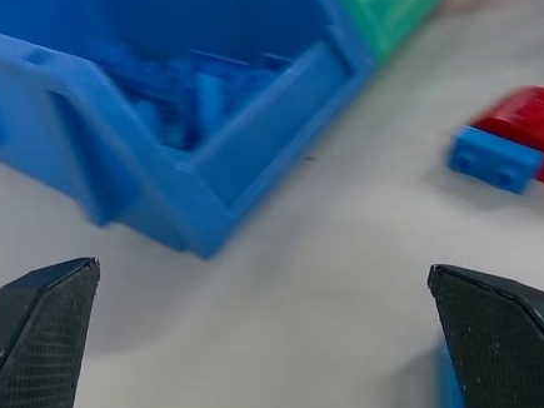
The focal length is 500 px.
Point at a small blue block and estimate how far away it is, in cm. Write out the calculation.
Location: (484, 157)
Endpoints: (453, 145), (536, 176)
Size in pixels = sqrt((536 - 453)^2 + (176 - 145)^2) = 89 px
Physical size ≈ 3.3 cm
Distance from the camera = focal length * physical size / size in pixels = 500 * 3.3 / 89 = 18.5 cm
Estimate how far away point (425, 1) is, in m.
0.252
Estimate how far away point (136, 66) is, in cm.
26.1
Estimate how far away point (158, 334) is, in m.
0.164
